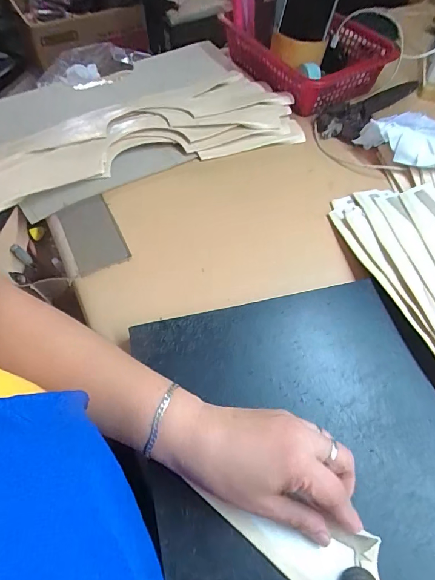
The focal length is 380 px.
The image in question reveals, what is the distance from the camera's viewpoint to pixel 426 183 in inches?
18.69

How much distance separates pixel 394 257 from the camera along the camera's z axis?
0.410 metres

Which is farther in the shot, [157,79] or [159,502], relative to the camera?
[157,79]

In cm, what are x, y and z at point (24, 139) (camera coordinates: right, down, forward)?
(-26.5, -20.7, 51.7)

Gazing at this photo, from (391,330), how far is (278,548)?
218mm

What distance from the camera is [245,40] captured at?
623mm

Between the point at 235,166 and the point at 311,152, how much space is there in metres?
0.113

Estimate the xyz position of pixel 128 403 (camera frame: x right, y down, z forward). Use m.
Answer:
(-0.064, 0.082, 0.270)

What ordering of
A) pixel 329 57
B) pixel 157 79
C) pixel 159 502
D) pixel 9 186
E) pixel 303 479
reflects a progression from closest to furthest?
pixel 303 479, pixel 159 502, pixel 9 186, pixel 329 57, pixel 157 79

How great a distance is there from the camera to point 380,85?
602mm

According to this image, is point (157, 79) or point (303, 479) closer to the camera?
point (303, 479)

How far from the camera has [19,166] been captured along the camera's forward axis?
472mm

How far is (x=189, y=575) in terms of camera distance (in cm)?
26.4

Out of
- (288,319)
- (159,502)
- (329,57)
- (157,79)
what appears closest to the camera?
(159,502)

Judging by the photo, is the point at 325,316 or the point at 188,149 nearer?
the point at 325,316

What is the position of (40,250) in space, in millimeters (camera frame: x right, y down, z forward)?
(-243, -55, 517)

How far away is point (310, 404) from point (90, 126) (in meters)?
0.456

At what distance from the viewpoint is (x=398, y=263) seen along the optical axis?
1.329 feet

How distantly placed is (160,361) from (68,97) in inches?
20.04

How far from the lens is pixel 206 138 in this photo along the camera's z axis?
0.541m

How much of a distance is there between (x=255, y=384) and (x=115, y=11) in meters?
1.173

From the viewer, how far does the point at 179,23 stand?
1.619 metres

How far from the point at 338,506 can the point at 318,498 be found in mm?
18
